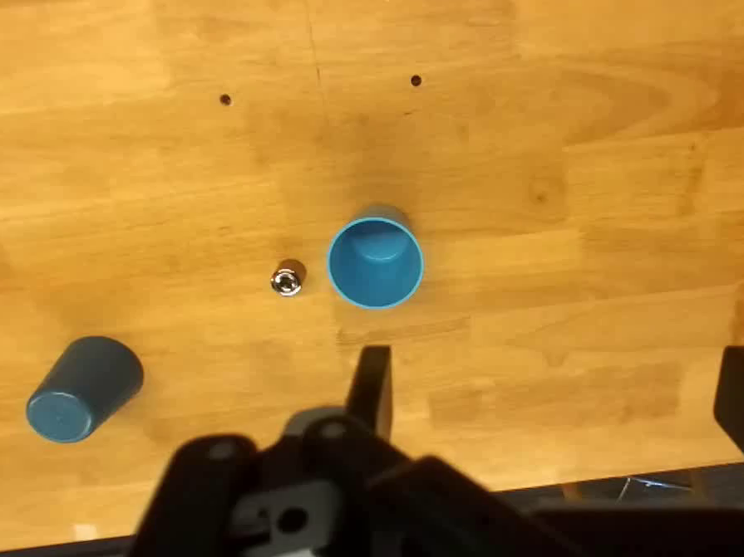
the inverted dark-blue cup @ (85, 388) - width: 69 mm
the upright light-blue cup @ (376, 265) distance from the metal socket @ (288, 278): 79 mm
